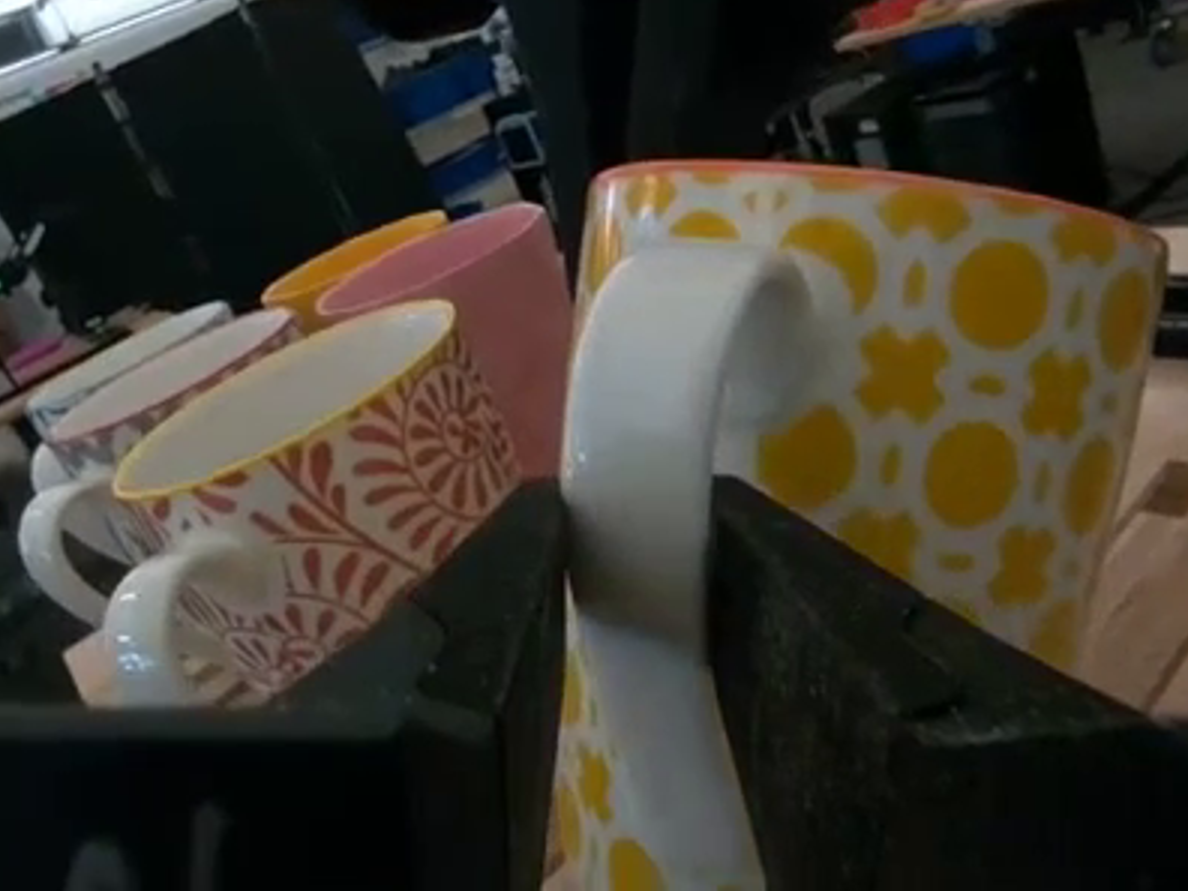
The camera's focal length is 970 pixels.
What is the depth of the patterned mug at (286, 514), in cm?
19.1
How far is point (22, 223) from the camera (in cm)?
362.2
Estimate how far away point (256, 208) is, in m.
3.90
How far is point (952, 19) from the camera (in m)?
2.71
